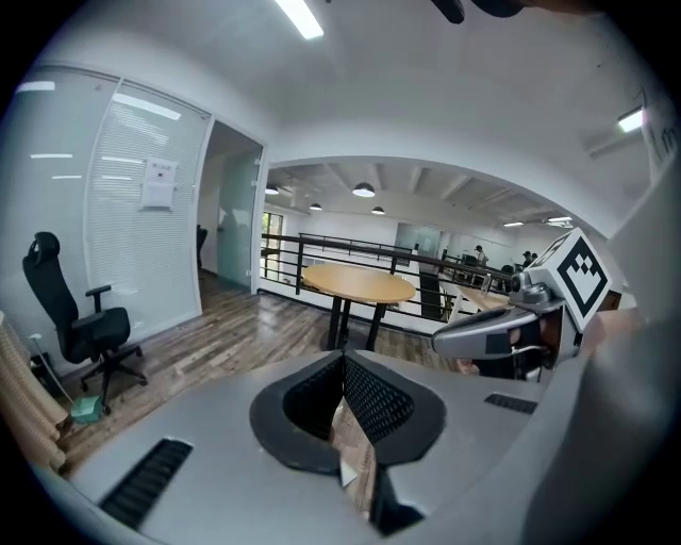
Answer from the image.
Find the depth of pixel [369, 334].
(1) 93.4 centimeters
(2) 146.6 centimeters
2
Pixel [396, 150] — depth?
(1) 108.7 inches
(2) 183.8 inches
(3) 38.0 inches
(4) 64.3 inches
4
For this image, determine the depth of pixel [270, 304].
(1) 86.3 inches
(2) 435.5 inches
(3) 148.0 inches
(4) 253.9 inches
1
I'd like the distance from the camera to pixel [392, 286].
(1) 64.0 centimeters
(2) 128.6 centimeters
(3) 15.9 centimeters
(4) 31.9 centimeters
2
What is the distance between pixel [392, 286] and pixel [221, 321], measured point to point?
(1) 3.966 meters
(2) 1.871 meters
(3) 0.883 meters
2
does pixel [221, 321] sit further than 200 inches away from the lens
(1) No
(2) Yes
1
